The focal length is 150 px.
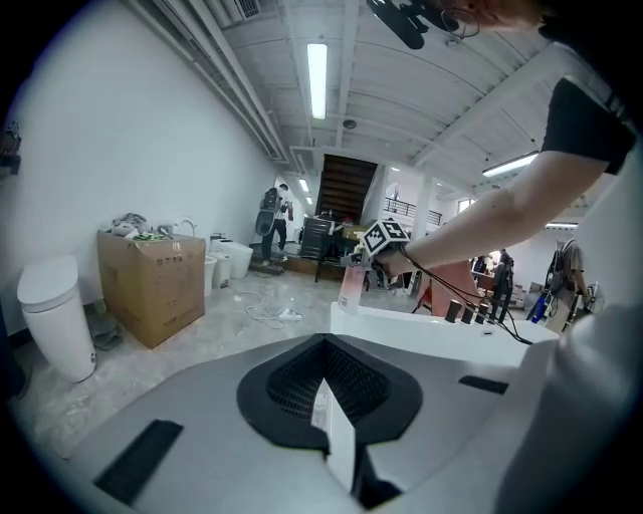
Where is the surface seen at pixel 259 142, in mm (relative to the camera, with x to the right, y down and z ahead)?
(-1326, -2472, 2639)

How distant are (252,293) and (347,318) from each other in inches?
62.77

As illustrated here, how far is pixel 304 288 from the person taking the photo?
90.04 inches

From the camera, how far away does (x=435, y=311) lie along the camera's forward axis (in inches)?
49.29

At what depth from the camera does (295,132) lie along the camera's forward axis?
2647mm

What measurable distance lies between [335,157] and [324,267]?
100.88 inches

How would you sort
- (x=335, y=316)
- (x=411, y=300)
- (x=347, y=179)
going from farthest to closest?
1. (x=347, y=179)
2. (x=411, y=300)
3. (x=335, y=316)

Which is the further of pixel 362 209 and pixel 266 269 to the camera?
pixel 362 209

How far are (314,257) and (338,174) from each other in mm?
2247

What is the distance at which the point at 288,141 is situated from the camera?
2937mm

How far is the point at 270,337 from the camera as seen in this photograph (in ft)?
3.492

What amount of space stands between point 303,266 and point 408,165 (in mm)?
3155

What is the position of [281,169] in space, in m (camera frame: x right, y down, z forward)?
(-1.238, -2.739, 4.210)

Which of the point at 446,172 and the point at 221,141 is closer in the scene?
the point at 221,141

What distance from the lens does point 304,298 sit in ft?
6.270

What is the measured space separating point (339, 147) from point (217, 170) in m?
2.294

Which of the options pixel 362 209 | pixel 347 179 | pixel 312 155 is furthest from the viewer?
pixel 362 209

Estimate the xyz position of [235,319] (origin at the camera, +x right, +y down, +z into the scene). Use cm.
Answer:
(-75.1, 54.2, 116.3)

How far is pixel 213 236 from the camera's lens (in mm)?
2024

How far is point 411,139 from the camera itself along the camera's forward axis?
215.3cm

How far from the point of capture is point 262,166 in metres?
3.095

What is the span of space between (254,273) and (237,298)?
3.231 ft

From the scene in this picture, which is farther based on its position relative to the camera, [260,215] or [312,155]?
[312,155]
